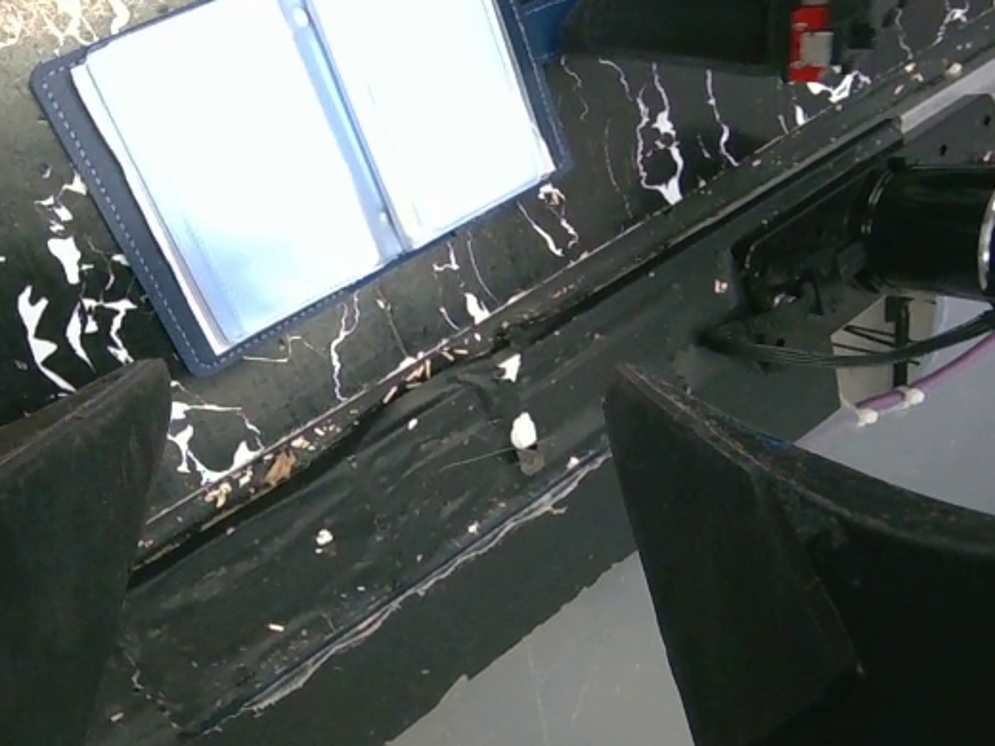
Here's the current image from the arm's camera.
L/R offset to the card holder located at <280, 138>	Left by 3.4 cm
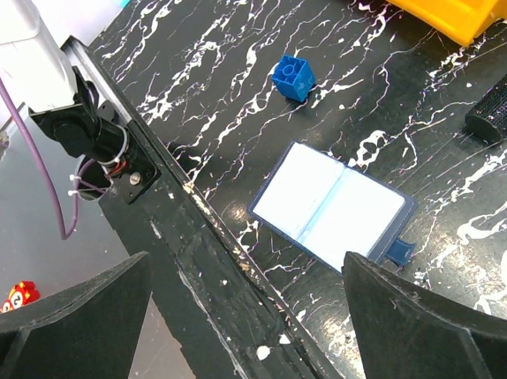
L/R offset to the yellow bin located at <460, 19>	Right by 19.9 cm
